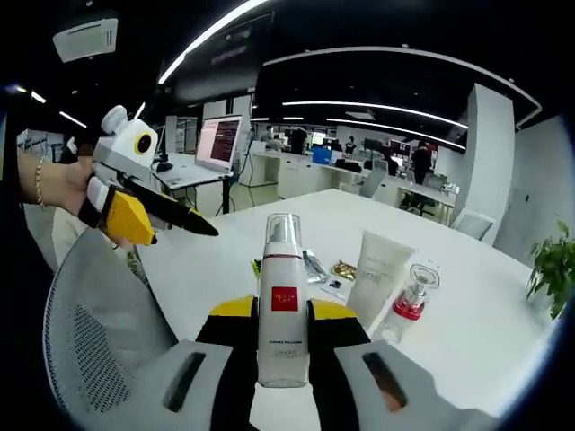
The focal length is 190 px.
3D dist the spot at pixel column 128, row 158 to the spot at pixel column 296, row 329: 230 millimetres
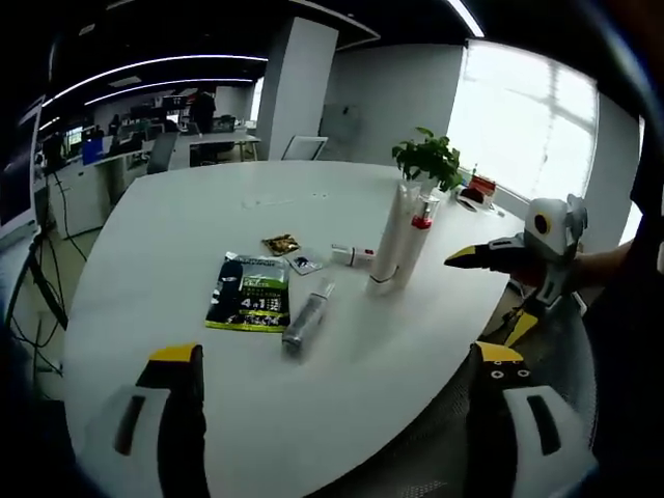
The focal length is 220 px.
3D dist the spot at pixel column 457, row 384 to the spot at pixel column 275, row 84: 3226 millimetres
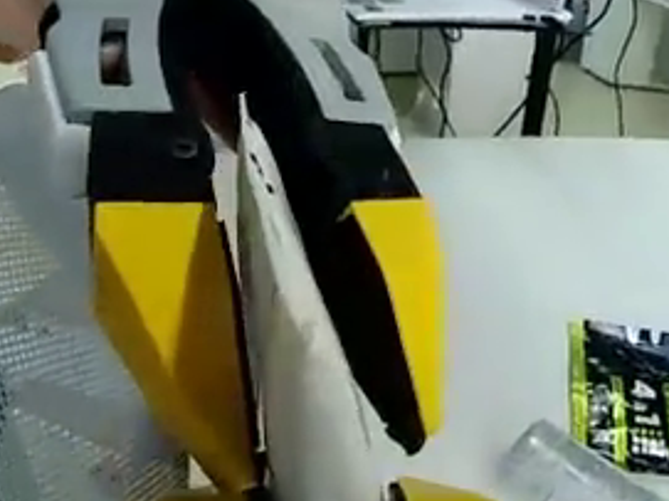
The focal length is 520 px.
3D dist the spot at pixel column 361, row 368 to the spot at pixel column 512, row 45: 2157 millimetres
